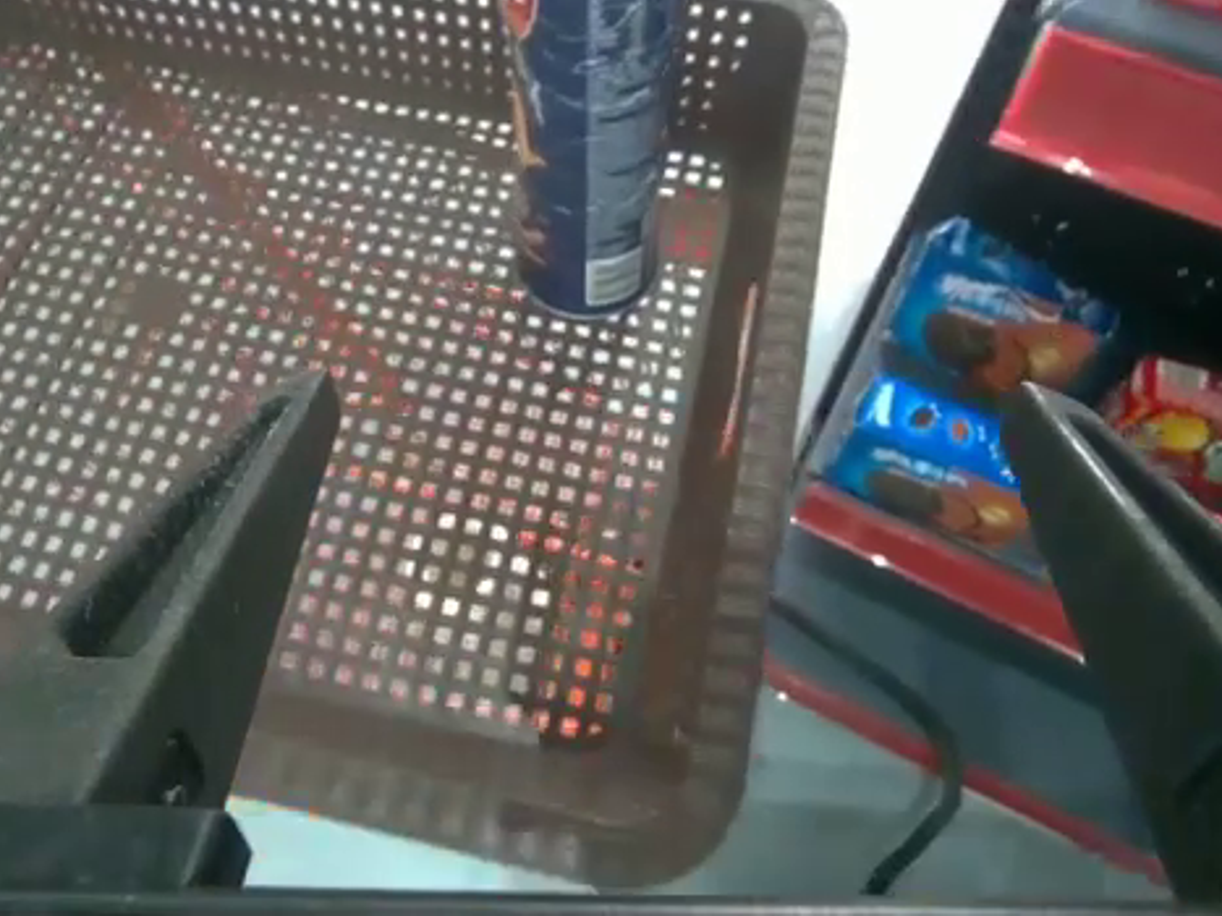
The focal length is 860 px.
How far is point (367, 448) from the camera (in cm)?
34.9
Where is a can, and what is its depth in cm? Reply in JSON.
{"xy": [587, 22], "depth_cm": 23.3}
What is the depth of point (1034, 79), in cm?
27.9
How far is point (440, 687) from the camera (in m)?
0.310
